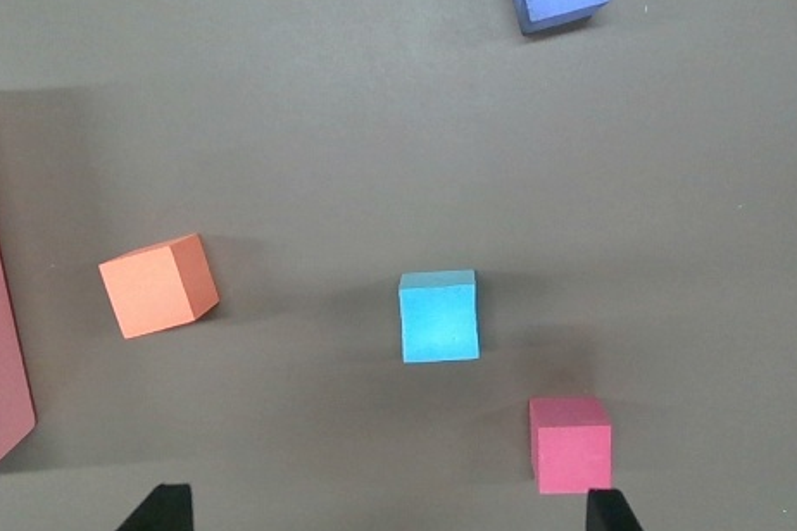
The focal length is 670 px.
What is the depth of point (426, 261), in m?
0.567
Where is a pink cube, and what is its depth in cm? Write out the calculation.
Position in the image: (570, 428)
Edges: (571, 399), (571, 492)
Size in pixels = 492 − 399 = 93 px
True size ≈ 7.5 cm
Depth = focal length × true size / size in pixels = 670 × 7.5 / 93 = 54.0 cm
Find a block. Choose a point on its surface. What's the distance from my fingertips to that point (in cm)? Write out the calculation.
Where the fingertips would meet: at (393, 503), depth ≈ 16.4 cm
Block: at (159, 285), depth ≈ 51.4 cm
Forward = object depth − fingertip depth = 51.4 − 16.4 = 35.0 cm
Right of the fingertips ≈ -20.2 cm
Down from the fingertips ≈ -3.5 cm
Distance = √(forward² + right² + down²) = √(35.0² + (-20.2)² + (-3.5)²) = 40.6 cm
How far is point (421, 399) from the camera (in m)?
0.590
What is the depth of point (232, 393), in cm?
59.3
